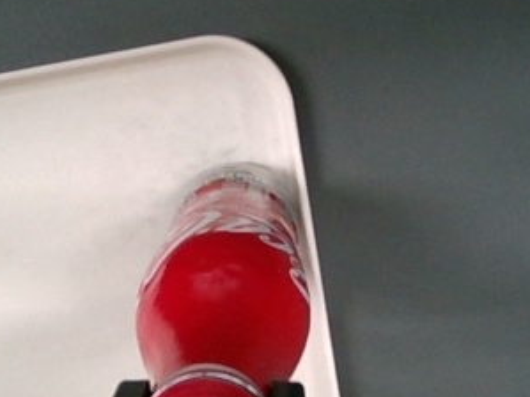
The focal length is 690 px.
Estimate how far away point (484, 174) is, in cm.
30.1
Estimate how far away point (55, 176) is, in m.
0.314
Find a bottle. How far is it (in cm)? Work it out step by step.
Pixel: (226, 300)
Endpoints: (140, 351), (300, 353)
Apparent size = sqrt((300 - 140)^2 + (353 - 351)^2) = 160 px
Real size ≈ 3.9 cm
Depth = focal length * real size / apparent size = 690 * 3.9 / 160 = 16.8 cm
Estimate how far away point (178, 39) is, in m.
0.303
